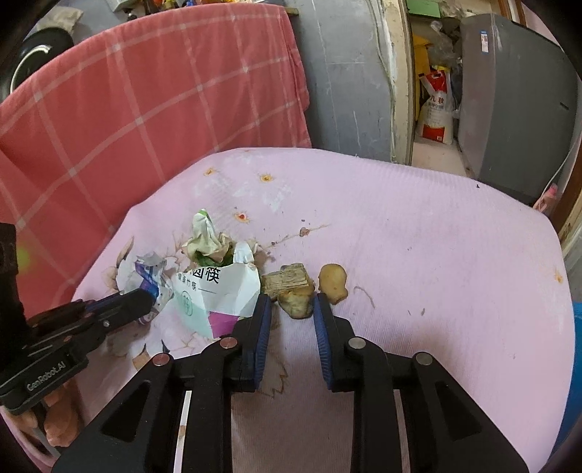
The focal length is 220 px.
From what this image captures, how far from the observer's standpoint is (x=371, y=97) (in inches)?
17.54

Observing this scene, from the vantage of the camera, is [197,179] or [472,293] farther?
[197,179]

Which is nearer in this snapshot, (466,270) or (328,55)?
(466,270)

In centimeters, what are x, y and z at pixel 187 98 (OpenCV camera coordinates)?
(-13.9, -20.0, 23.9)

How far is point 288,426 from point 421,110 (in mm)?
1576

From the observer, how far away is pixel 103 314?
0.10m

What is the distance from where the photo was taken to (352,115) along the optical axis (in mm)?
511

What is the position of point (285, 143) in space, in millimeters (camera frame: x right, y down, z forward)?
(-7, -218, 460)

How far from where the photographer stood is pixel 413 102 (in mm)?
443

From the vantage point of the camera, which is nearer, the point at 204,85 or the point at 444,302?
the point at 444,302

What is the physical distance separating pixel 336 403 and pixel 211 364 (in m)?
0.06

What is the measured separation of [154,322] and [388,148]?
0.63 meters

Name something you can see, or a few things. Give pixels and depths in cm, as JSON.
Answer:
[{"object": "red checked blanket", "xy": [145, 98], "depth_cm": 18.7}, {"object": "brown peel scrap", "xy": [295, 303], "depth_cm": 11.3}, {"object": "woody chunk", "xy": [287, 280], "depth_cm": 12.5}, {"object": "cloth", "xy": [418, 237], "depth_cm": 12.7}, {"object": "chopstick packet", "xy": [215, 291], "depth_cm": 10.7}]

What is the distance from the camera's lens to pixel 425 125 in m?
1.07

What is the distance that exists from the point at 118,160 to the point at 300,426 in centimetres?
30.4

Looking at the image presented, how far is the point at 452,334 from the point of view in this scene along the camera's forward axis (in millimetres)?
82

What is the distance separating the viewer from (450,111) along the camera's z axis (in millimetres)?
908

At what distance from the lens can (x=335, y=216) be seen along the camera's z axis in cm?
15.9
